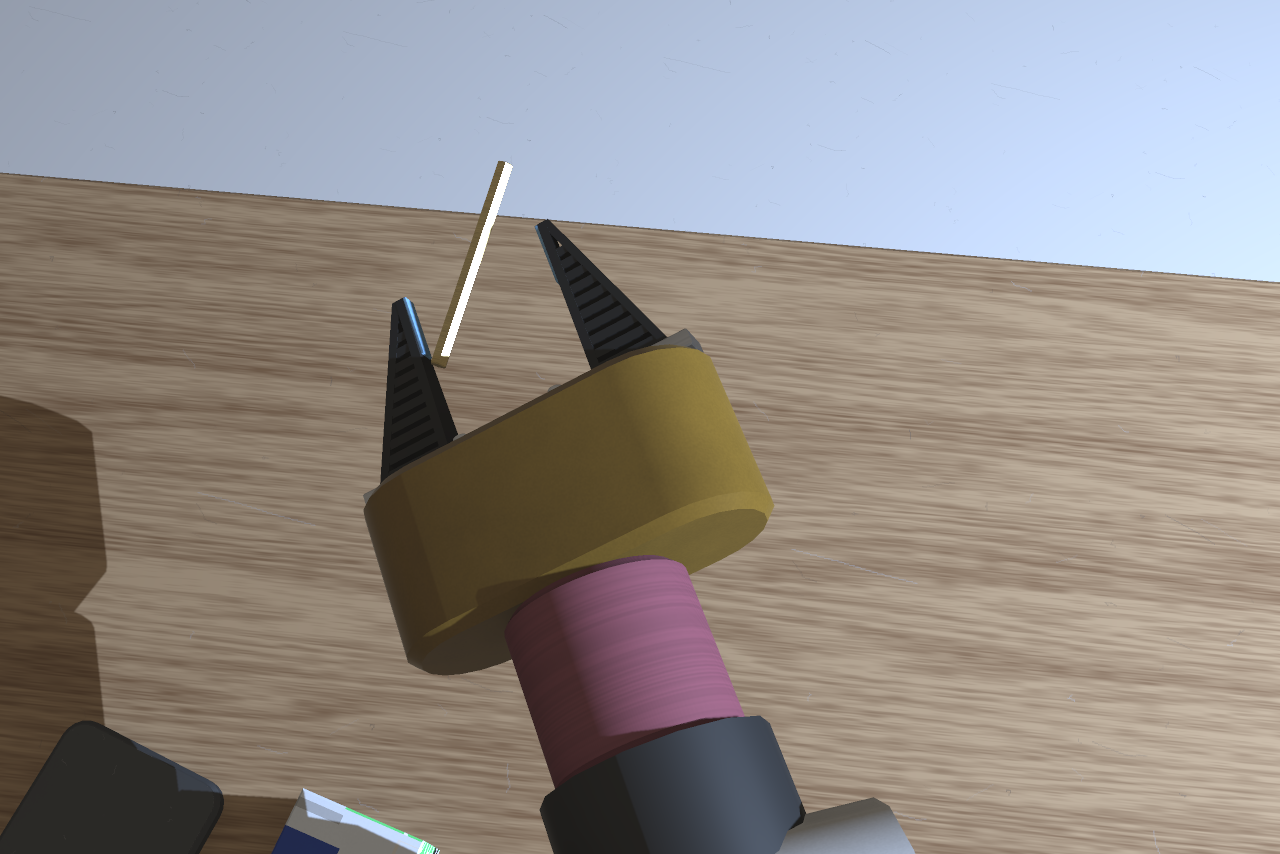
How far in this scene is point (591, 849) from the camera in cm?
37.9

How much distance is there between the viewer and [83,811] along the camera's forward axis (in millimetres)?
549

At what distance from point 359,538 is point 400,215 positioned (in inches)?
6.06

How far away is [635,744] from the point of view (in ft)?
1.268

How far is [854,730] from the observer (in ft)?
1.854

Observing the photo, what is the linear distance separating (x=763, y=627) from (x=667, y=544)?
176 millimetres

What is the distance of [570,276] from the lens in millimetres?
464

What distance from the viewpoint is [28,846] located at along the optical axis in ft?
1.786

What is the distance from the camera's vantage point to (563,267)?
46.6 cm

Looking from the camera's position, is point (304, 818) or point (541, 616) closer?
point (541, 616)

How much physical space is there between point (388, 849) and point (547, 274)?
25.9 centimetres

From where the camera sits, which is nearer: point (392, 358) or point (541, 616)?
point (541, 616)

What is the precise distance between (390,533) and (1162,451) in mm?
344

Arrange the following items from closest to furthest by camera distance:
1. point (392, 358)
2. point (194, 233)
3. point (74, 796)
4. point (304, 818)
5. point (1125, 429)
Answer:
point (392, 358) → point (304, 818) → point (74, 796) → point (1125, 429) → point (194, 233)

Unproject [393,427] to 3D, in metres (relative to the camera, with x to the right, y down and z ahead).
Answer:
(-0.081, 0.000, 0.469)

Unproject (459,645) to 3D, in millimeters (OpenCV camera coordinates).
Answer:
(-55, 66, 430)

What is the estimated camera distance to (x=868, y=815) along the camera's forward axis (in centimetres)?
38.1

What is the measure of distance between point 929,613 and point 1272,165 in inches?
42.35

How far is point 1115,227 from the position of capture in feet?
4.693

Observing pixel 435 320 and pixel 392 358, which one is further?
pixel 435 320

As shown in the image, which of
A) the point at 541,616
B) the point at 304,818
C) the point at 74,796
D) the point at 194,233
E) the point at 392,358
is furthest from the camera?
the point at 194,233

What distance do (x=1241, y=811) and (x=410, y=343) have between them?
1.197ft

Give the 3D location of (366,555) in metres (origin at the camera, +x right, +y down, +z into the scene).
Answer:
(-0.114, 0.054, 0.593)
